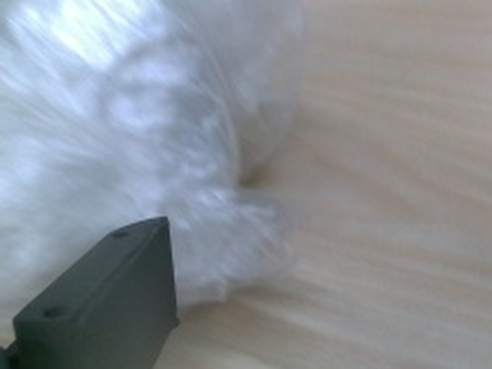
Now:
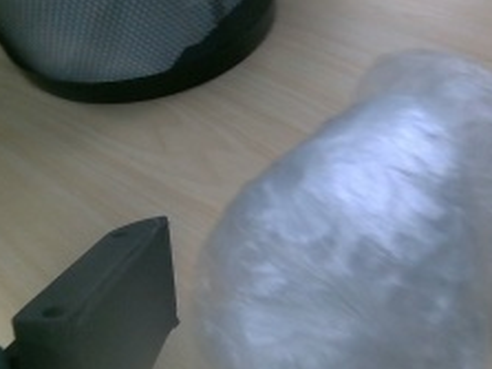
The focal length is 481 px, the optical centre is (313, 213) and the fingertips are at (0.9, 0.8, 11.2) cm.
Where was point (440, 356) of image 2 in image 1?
[165, 165]
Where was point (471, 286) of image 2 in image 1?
[186, 86]
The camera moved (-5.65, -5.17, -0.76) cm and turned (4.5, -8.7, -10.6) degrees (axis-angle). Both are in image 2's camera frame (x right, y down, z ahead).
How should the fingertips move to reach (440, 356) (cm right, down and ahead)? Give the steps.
Same point in image 1: (165, 165)
Lens distortion: small
Corrected for the turn = (165, 165) rotated by (-4.5, 8.7, 10.6) degrees = (250, 185)
Shift in x = 250 − 440 = -190 px
Pixels from centre = 250 − 313 = -63 px
Depth = (focal length × move right − pixels from centre × move ahead) / shift = (481 × (-5.65) − (-63) × (-0.76)) / (-190) = (-2717.65 − 47.88) / (-190) = -2765.53 / (-190) = 14.6 cm
Right of the camera = (x − centre x) × depth / focal length = (440 − 313) × 14.6 / 481 = 3.9 cm
Down from the camera = (y − centre y) × depth / focal length = (356 − 213) × 14.6 / 481 = 4.3 cm
Offset = (right, down, depth) − fingertips = (3.9, 4.3, 14.6) − (0.9, 0.8, 11.2) = (3.0, 3.5, 3.4) cm
Between the fingers? no
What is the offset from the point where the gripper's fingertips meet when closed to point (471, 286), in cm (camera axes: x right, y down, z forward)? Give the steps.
Same point in image 1: (186, 86)
Lens distortion: small
Corrected for the turn = (186, 86) rotated by (-4.5, 8.7, 10.6) degrees = (284, 114)
Shift in x = 284 − 471 = -187 px
Pixels from centre = 284 − 313 = -29 px
Depth = (focal length × move right − pixels from centre × move ahead) / shift = (481 × (-5.65) − (-29) × (-0.76)) / (-187) = (-2717.65 − 22.04) / (-187) = -2739.69 / (-187) = 14.7 cm
Right of the camera = (x − centre x) × depth / focal length = (471 − 313) × 14.7 / 481 = 4.8 cm
Down from the camera = (y − centre y) × depth / focal length = (286 − 213) × 14.7 / 481 = 2.2 cm
Offset = (right, down, depth) − fingertips = (4.8, 2.2, 14.7) − (0.9, 0.8, 11.2) = (3.9, 1.4, 3.5) cm
Between the fingers? no
